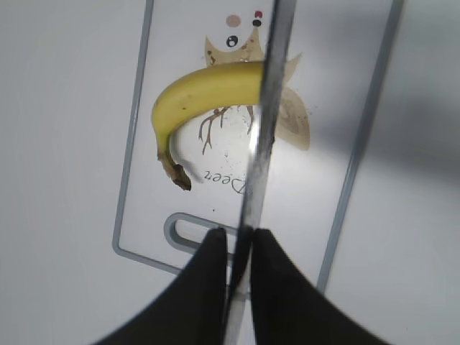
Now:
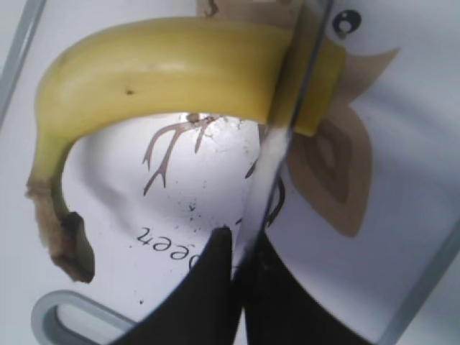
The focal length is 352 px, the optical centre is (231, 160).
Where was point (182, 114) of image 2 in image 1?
[211, 111]
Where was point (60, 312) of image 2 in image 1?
[177, 226]
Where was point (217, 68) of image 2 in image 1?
[215, 85]
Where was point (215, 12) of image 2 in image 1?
[214, 61]
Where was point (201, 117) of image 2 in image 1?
[220, 110]
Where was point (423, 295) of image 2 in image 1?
[355, 174]
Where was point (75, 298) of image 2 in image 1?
[183, 215]
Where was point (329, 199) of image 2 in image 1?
[290, 134]
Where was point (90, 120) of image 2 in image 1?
[172, 120]
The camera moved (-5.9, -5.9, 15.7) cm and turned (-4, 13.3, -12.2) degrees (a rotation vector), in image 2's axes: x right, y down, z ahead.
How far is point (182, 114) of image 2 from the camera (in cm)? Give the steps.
Match in image 1: (211, 111)
Lens distortion: small
With the camera's turn undone = (211, 111) rotated by (4, -13.3, 12.2) degrees = (141, 71)
Disparity in y = 71 − 114 = -43 px
Pixels from centre = 71 − 160 = -89 px
Depth = (focal length × move down − pixels from centre × move ahead) / disparity = (352 × (-5.9) − (-89) × 15.7) / (-43) = (-2076.8 − (-1397.3)) / (-43) = -679.5 / (-43) = 15.8 cm
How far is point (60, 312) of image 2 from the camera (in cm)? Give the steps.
Match in image 1: (177, 226)
Lens distortion: small
With the camera's turn undone = (177, 226) rotated by (4, -13.3, 12.2) degrees = (79, 182)
Disparity in y = 182 − 312 = -130 px
Pixels from centre = 182 − 160 = 22 px
Depth = (focal length × move down − pixels from centre × move ahead) / disparity = (352 × (-5.9) − 22 × 15.7) / (-130) = (-2076.8 − 345.4) / (-130) = -2422.2 / (-130) = 18.6 cm
